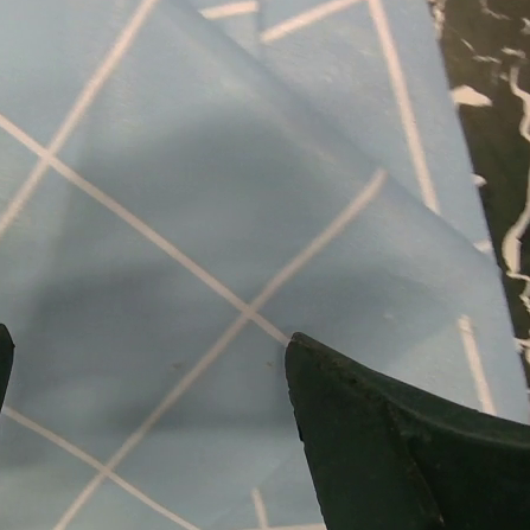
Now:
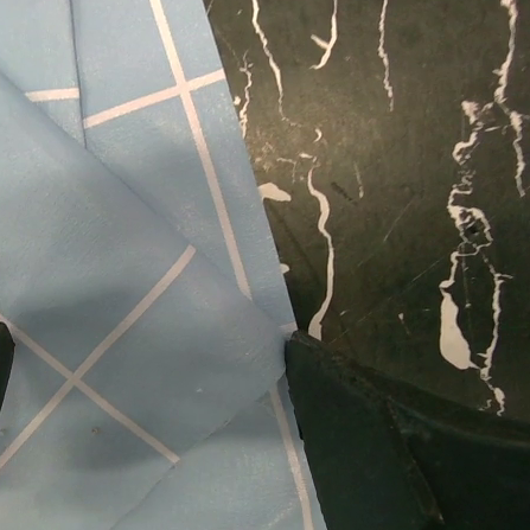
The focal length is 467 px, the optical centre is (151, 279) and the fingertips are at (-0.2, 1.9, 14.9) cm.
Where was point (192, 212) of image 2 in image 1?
[378, 129]
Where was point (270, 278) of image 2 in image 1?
[463, 193]
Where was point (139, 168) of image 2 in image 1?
[320, 84]
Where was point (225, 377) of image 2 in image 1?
[413, 301]
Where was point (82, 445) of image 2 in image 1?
[254, 379]
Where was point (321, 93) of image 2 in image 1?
out of view
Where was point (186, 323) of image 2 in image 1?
[373, 247]
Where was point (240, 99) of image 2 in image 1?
out of view
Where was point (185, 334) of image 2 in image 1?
[371, 259]
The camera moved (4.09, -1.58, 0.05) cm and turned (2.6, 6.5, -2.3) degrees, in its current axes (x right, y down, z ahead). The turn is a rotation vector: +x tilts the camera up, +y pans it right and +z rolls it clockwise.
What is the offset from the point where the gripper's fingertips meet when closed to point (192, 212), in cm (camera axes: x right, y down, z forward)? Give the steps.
In image 1: (378, 129)
Lens distortion: small
With the camera's turn undone = (378, 129) rotated by (-2.6, -6.5, 2.3) degrees = (318, 166)
Parallax in x = 318 - 192 = 126 px
Pixels from centre = 318 - 151 = 167 px
Depth = (focal length * move right - pixels from centre * move ahead) / parallax = (467 * 4.09 - 167 * 0.05) / 126 = (1910.03 - 8.35) / 126 = 1901.68 / 126 = 15.1 cm
Right of the camera = (x - centre x) * depth / focal length = (192 - 151) * 15.1 / 467 = 1.3 cm
Down from the camera = (y - centre y) * depth / focal length = (212 - 279) * 15.1 / 467 = -2.2 cm
From the fingertips = (right, down, depth) - fingertips = (1.3, -2.2, 15.1) - (-0.2, 1.9, 14.9) = (1.5, -4.1, 0.2) cm
Would closing now pinch that exact spot? no
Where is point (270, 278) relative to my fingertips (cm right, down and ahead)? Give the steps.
In image 1: (463, 193)
Lens distortion: small
With the camera's turn undone = (463, 193) rotated by (-2.6, -6.5, 2.3) degrees = (392, 230)
Parallax in x = 392 - 270 = 122 px
Pixels from centre = 392 - 151 = 241 px
Depth = (focal length * move right - pixels from centre * move ahead) / parallax = (467 * 4.09 - 241 * 0.05) / 122 = (1910.03 - 12.05) / 122 = 1897.98 / 122 = 15.6 cm
Right of the camera = (x - centre x) * depth / focal length = (270 - 151) * 15.6 / 467 = 4.0 cm
Down from the camera = (y - centre y) * depth / focal length = (278 - 279) * 15.6 / 467 = 0.0 cm
From the fingertips = (right, down, depth) - fingertips = (4.0, 0.0, 15.6) - (-0.2, 1.9, 14.9) = (4.2, -1.9, 0.7) cm
Would closing now pinch that exact spot? no
